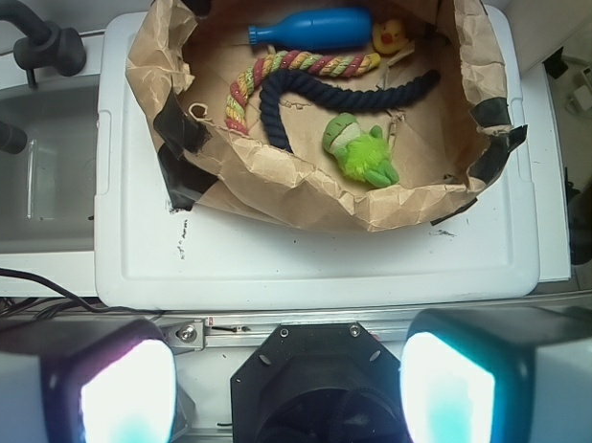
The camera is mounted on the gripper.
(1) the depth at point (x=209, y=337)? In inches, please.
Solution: About 12in
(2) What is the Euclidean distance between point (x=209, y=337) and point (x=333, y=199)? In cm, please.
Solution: About 20cm
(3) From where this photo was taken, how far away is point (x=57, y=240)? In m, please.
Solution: About 0.31m
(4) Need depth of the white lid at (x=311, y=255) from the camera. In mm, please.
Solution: About 297mm
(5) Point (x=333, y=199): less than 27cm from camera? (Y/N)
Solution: Y
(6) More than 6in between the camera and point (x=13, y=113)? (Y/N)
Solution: Y
